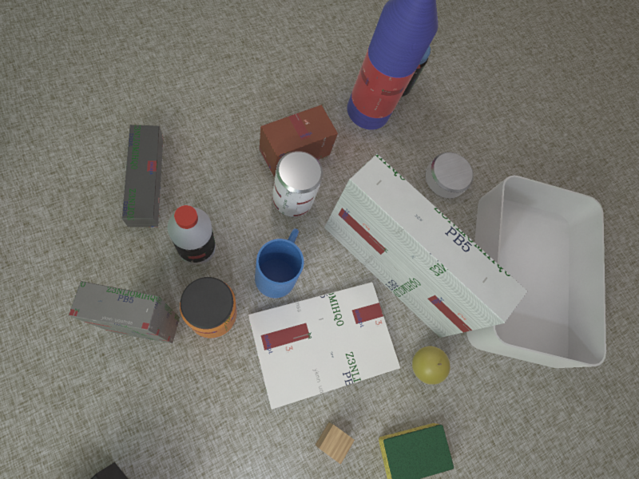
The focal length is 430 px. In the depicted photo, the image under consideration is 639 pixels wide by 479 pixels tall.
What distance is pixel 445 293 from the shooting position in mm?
616

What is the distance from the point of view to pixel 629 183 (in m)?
0.916

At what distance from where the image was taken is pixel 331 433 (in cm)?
62.9

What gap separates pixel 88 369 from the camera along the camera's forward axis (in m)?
0.638

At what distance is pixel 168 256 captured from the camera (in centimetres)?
70.8

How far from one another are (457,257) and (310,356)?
0.911 ft

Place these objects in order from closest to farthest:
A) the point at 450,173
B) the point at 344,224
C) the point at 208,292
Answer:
the point at 208,292 → the point at 344,224 → the point at 450,173

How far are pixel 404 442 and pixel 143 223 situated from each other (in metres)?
0.533

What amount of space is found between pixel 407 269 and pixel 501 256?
0.858 ft

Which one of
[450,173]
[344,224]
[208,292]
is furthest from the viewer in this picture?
[450,173]

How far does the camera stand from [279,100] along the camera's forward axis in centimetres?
83.6

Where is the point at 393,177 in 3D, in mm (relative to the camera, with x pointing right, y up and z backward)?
(102, 86, -597)

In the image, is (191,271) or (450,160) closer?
(191,271)

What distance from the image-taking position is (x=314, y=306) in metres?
0.709

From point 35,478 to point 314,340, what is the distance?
425 mm

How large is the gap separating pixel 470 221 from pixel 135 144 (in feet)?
2.019

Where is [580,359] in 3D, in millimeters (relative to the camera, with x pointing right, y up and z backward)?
(443, -204, -732)

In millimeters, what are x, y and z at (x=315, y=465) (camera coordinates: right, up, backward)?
(-5, -340, -648)

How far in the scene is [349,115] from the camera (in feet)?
2.785

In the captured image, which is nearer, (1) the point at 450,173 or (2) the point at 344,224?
(2) the point at 344,224

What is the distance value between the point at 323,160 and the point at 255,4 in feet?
1.251

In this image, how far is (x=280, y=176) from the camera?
665 millimetres

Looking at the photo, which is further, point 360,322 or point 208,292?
point 360,322
